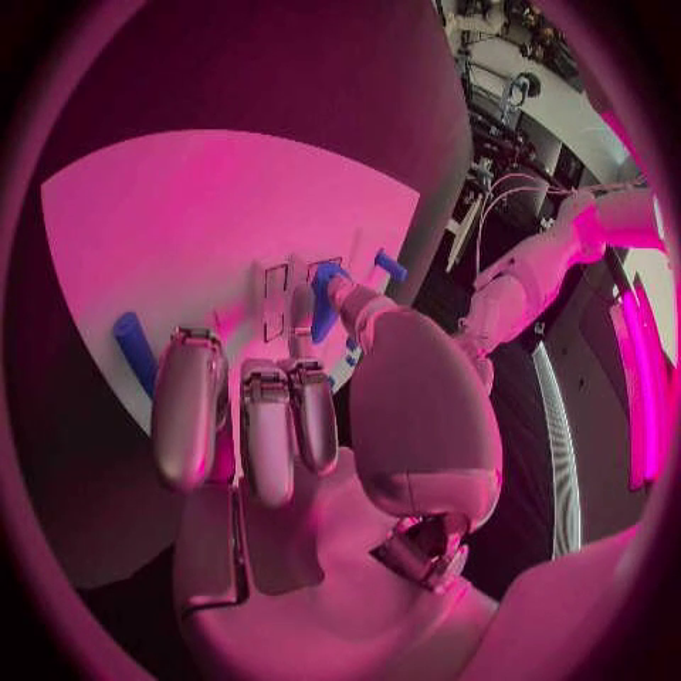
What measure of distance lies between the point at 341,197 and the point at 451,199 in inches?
20.26

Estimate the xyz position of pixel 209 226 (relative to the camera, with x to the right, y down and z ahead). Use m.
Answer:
(-0.069, -0.050, 0.082)

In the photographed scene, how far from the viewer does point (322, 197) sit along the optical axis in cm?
13.4

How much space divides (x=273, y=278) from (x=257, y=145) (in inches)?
2.76

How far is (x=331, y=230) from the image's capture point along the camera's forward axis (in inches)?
6.34

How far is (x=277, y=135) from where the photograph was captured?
8.3 cm

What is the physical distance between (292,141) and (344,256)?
0.11 m

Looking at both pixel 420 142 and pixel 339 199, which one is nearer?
pixel 339 199

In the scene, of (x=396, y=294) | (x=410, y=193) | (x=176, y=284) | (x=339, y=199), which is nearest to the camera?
(x=176, y=284)

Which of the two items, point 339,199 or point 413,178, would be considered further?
point 413,178

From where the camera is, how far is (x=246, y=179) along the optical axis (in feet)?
0.28

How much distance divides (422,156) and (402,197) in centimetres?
6.5

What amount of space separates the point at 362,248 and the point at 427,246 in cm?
36.6

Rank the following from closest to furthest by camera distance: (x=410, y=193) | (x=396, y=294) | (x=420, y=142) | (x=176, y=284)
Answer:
(x=176, y=284), (x=420, y=142), (x=410, y=193), (x=396, y=294)

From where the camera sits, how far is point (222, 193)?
7.9cm

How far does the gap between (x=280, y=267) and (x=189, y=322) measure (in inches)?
2.70

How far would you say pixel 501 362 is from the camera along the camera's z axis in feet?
4.62

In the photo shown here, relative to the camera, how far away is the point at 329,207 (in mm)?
145

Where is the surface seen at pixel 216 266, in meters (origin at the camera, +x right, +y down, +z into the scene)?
(-0.072, -0.036, 0.097)

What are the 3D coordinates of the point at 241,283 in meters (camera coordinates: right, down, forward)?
(-0.065, -0.031, 0.118)

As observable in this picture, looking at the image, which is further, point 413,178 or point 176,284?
point 413,178

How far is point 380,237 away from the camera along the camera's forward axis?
239 millimetres

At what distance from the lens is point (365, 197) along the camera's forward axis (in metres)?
0.17
